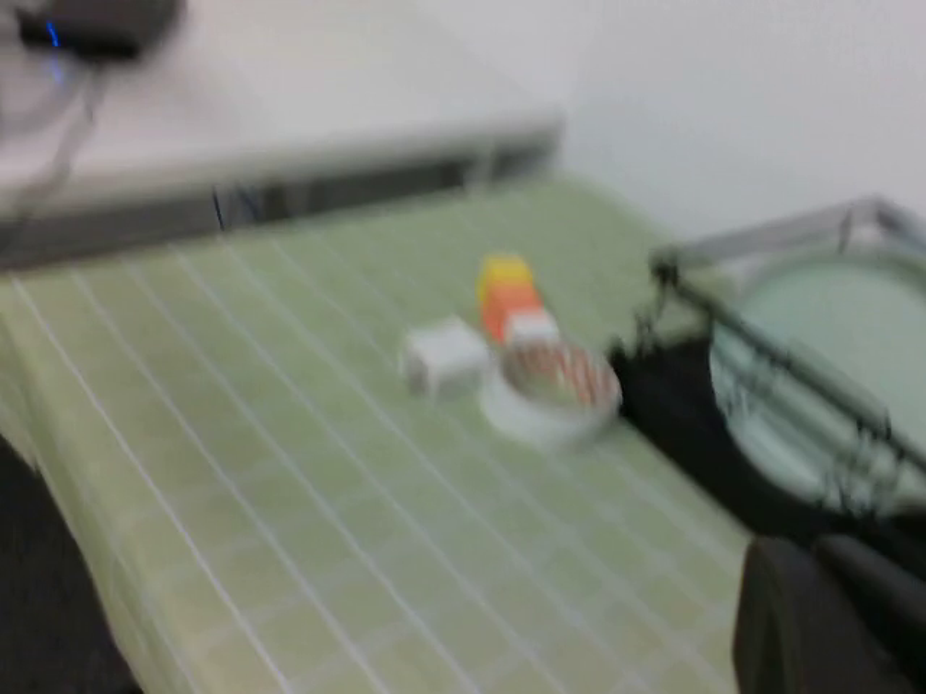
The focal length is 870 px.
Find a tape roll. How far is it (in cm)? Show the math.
Location: (551, 393)
Edge pixels: (481, 394), (619, 394)
Size in the image = 619 - 481 = 138 px
Physical size ≈ 9.8 cm
Distance = focal length · physical size / size in the image = 870 · 9.8 / 138 = 61.8 cm
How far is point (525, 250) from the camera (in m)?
0.80
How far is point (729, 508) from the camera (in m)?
0.59
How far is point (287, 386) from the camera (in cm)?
61.2
